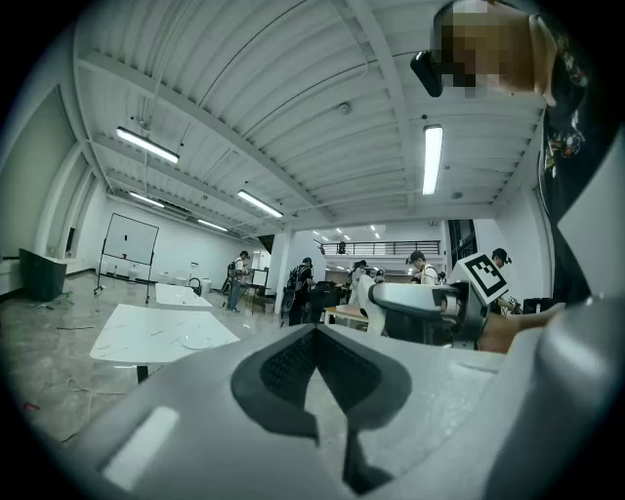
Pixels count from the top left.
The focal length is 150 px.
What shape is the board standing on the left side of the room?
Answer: The board is rectangular.
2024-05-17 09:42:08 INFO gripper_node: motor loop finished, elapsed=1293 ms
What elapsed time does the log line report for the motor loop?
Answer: The log line reports an elapsed time of 1293 ms.
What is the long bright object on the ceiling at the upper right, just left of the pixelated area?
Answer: It is a long ceiling light that is switched on.
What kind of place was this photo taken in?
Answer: It was taken in a large indoor room with white walls, where several people are standing around work tables.
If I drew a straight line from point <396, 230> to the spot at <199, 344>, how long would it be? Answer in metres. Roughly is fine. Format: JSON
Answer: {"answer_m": 7.3}
